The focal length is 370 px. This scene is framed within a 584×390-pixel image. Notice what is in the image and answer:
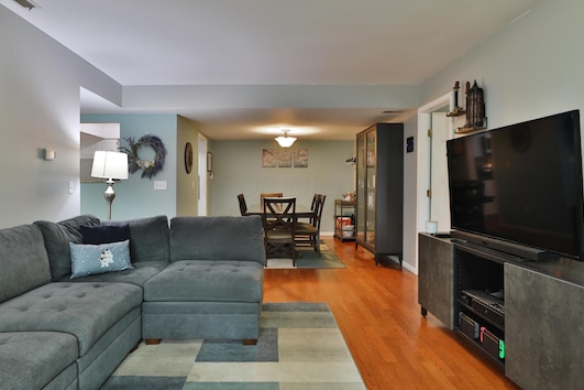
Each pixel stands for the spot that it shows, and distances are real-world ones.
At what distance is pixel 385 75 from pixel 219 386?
11.7 ft

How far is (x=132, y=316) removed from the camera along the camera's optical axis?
2423 millimetres

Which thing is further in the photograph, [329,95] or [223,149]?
[223,149]

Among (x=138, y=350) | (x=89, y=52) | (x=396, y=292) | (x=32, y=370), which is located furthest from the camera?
(x=396, y=292)

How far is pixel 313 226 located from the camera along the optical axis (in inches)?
234

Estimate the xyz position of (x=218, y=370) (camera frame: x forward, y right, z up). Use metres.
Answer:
(2.26, -0.45, -1.06)

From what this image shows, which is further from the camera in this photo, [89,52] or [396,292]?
[396,292]

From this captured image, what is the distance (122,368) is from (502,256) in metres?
2.42

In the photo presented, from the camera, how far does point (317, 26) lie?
2.86 m

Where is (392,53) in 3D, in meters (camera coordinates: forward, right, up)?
(3.50, 0.93, 1.33)

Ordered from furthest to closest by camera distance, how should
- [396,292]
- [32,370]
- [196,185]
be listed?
[196,185], [396,292], [32,370]

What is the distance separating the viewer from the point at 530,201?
2.20 meters

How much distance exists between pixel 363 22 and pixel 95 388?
2.93 m

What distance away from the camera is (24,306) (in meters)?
1.98

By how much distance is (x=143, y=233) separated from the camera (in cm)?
318

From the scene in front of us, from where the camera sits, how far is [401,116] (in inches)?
205

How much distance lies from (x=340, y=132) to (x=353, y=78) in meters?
2.78

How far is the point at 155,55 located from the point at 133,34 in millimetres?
506

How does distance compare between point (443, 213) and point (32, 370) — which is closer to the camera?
point (32, 370)

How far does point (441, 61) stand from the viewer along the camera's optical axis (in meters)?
3.74

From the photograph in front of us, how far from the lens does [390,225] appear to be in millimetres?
5297

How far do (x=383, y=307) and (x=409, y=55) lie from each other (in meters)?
2.39

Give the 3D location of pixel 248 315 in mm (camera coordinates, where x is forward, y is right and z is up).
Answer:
(2613, -312, -842)
